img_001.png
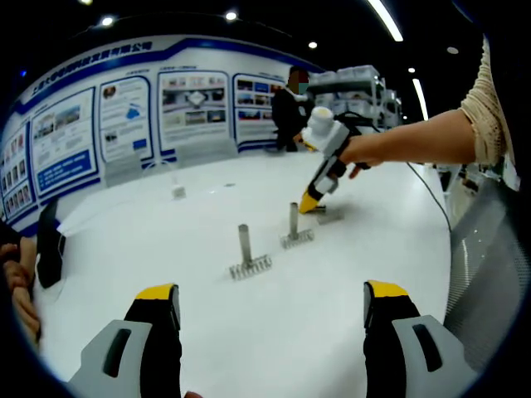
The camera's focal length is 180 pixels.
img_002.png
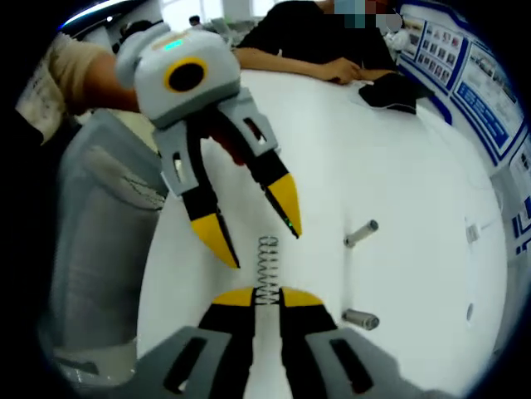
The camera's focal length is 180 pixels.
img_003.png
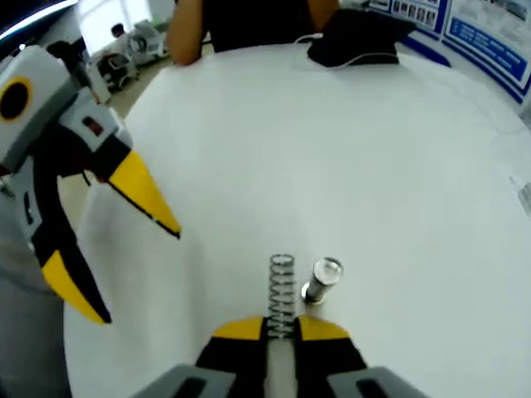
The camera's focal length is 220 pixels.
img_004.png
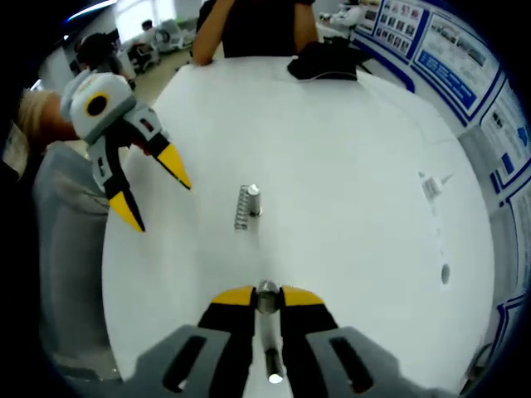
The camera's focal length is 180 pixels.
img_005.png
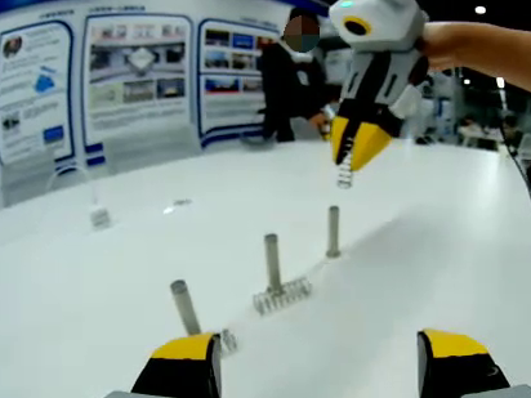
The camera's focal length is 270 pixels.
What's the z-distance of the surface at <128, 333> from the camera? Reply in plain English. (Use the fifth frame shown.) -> The depth of the surface at <128, 333> is 19 centimetres.
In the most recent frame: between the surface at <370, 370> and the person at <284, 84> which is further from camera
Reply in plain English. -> In terms of distance to the camera, between the surface at <370, 370> and the person at <284, 84> the larger belongs to the person at <284, 84>.
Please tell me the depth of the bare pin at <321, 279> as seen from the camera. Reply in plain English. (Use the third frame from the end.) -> The bare pin at <321, 279> lies at roughly 8 centimetres from the camera.
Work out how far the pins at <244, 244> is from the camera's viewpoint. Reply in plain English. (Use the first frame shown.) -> From the lens, the pins at <244, 244> is about 20 centimetres away.
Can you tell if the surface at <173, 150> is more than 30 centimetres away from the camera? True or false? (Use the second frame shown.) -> false
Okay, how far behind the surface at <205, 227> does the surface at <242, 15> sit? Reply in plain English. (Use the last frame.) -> The front-to-back separation from the surface at <205, 227> back to the surface at <242, 15> is 179 centimetres.
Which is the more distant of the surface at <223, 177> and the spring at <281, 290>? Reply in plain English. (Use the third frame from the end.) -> From the camera's viewpoint, the farther of the surface at <223, 177> and the spring at <281, 290> is the surface at <223, 177>.
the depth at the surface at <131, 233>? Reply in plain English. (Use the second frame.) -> Measured from the camera, the surface at <131, 233> is 21 centimetres away.
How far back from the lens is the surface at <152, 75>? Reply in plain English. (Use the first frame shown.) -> The camera is separated from the surface at <152, 75> by 129 centimetres.
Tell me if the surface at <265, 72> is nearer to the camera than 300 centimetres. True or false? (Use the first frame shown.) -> true
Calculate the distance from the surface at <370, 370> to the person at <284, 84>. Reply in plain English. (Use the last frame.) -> The distance from the surface at <370, 370> to the person at <284, 84> is 152 centimetres.
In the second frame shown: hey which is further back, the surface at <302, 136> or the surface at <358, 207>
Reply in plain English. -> Between the surface at <302, 136> and the surface at <358, 207>, the more distant from the lens is the surface at <302, 136>.
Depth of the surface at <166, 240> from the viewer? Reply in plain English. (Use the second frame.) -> Relative to the camera, the surface at <166, 240> sits at a depth of 19 centimetres.
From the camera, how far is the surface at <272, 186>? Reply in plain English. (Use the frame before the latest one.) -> The surface at <272, 186> sits 23 centimetres from the camera.
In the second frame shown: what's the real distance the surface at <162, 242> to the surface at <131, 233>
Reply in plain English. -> The real-world distance between the surface at <162, 242> and the surface at <131, 233> is approximately 8 centimetres.
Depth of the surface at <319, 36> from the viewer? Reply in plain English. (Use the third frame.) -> Relative to the camera, the surface at <319, 36> sits at a depth of 29 centimetres.
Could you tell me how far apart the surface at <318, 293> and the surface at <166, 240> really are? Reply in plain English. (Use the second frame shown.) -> Between the surface at <318, 293> and the surface at <166, 240>, the distance is 19 centimetres.
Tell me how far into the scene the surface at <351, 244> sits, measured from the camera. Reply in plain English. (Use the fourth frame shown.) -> The surface at <351, 244> has a depth from the camera of 20 centimetres.
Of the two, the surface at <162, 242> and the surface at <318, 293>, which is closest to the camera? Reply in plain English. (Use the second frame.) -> Of the surface at <162, 242> and the surface at <318, 293>, the shallower in depth is the surface at <318, 293>.
